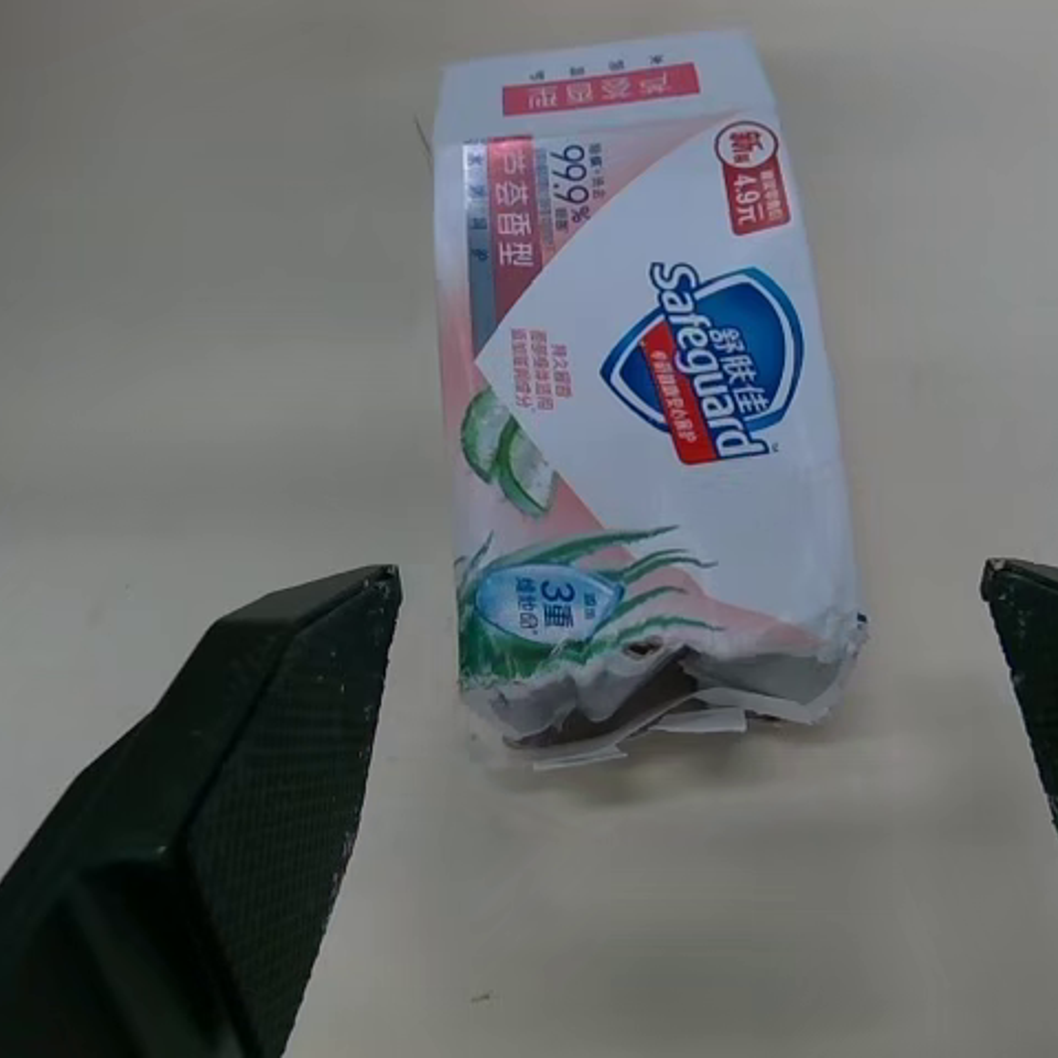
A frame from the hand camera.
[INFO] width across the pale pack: 5 cm
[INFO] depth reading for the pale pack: 11 cm
